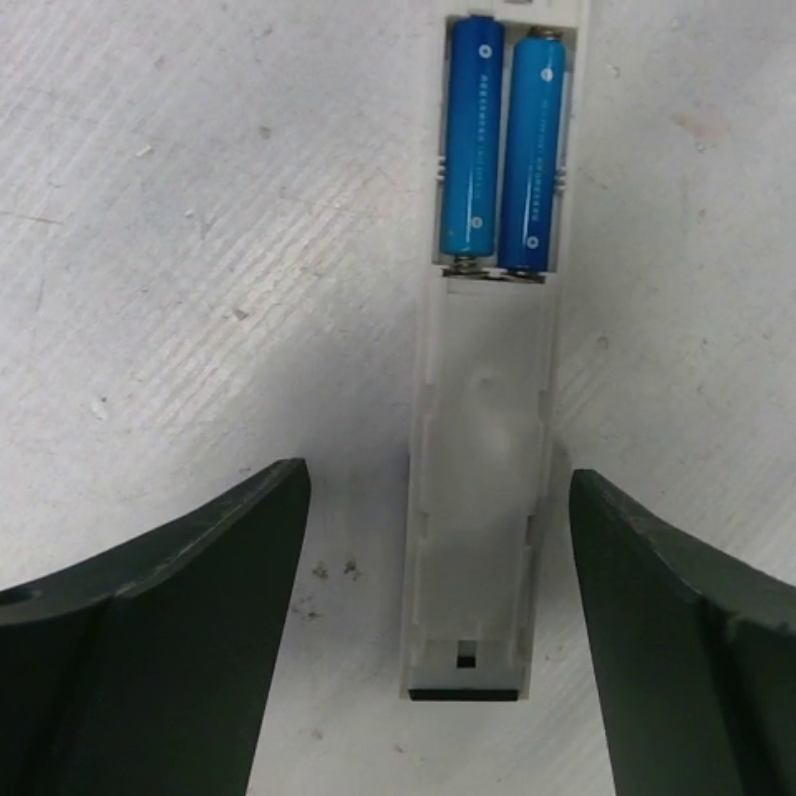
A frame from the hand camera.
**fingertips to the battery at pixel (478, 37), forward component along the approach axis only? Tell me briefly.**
About 4.7cm, forward only.

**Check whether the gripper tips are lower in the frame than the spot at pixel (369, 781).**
No.

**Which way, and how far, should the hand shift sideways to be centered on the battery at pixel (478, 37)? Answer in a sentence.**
It comes to 0.8cm right.

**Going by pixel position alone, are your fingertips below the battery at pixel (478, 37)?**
Yes.

